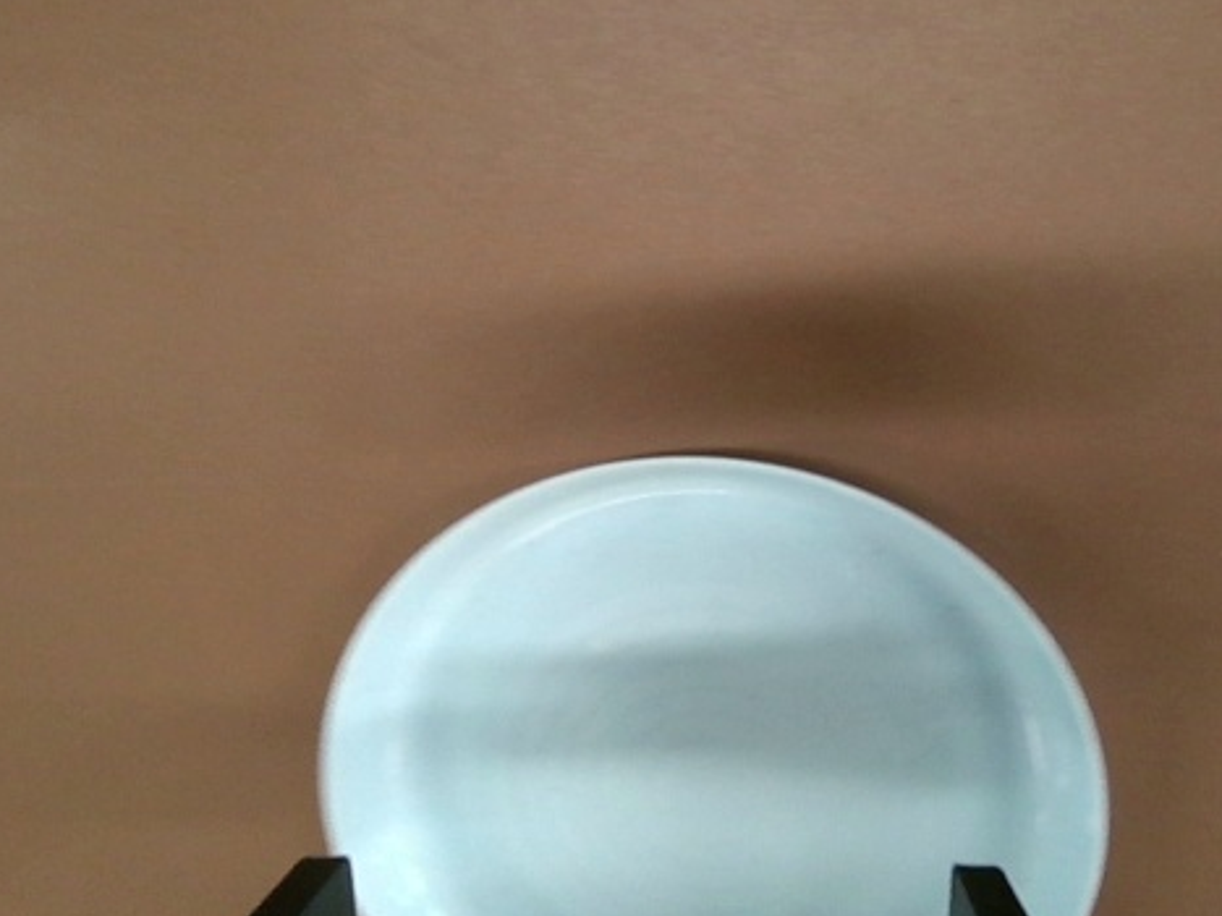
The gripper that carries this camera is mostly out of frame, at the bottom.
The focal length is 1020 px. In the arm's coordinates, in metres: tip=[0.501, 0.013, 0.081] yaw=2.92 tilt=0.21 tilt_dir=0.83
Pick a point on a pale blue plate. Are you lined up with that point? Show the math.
Pale blue plate: pixel (679, 726)
Going straight down, the gripper lands at: (716, 670)
Gap right in the picture ≈ -0.010 m
Gap up in the picture ≈ -0.017 m
Picture right, in the arm's axes = (cos(yaw), sin(yaw)) = (cos(2.92), sin(2.92)) = (-0.976, 0.220)
Picture up, in the arm's axes = (-sin(yaw), cos(yaw)) = (-0.220, -0.976)
Move = gap right × picture right + gap up × picture up = -0.010 × (-0.976, 0.220) + (-0.017) × (-0.220, -0.976) = (0.013, 0.014) m
New position = tip + move = (0.501, 0.013) + (0.013, 0.014) = (0.514, 0.027) m
Distance to move = √(0.013² + 0.014²) = 0.019 m
Lined up (within 0.02 m)? 0.019 < 0.02, so yes
